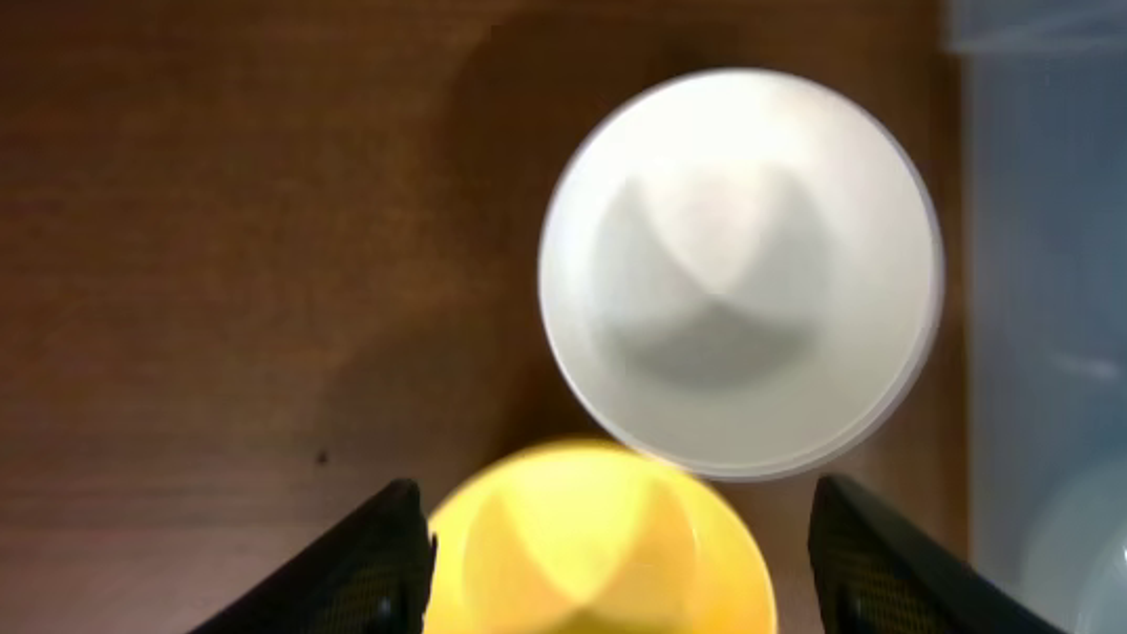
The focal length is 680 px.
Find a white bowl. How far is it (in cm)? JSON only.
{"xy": [739, 265], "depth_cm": 24.5}
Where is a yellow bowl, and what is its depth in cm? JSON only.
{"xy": [599, 553], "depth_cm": 24.9}
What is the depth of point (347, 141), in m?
0.232
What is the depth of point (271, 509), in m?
0.240
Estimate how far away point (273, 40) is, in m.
0.228
